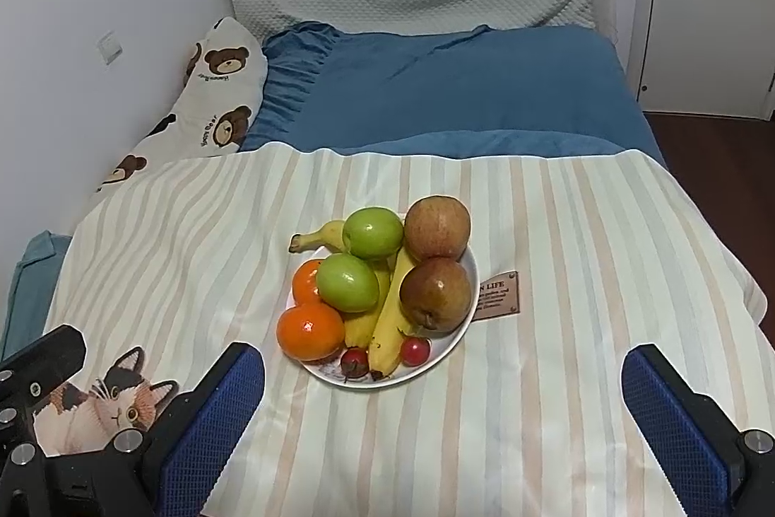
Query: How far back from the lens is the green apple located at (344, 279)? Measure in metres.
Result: 0.373 m
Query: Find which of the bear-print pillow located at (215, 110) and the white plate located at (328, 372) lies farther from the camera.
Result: the bear-print pillow
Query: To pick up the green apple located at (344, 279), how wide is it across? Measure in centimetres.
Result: 5.5 cm
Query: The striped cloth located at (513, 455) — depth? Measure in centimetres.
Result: 28.8 cm
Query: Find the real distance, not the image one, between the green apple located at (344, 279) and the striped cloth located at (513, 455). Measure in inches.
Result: 8.0 in
